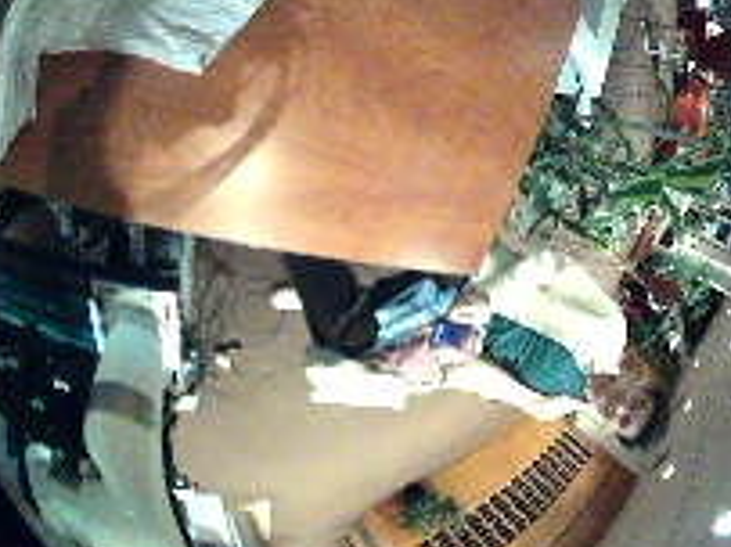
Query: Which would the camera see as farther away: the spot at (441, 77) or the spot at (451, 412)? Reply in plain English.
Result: I think the spot at (451, 412).
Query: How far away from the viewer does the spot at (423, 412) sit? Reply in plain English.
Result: It's roughly 235.2cm from the lens.
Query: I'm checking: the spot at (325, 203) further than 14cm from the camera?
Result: yes
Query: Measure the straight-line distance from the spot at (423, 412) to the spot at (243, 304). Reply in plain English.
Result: Close to 194.5cm.
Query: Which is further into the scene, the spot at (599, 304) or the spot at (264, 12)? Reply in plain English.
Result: The spot at (599, 304) lies farther out.
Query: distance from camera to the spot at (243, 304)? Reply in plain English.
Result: The depth is 114.7cm.
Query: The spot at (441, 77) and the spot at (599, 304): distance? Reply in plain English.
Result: I'd say 78.1cm.
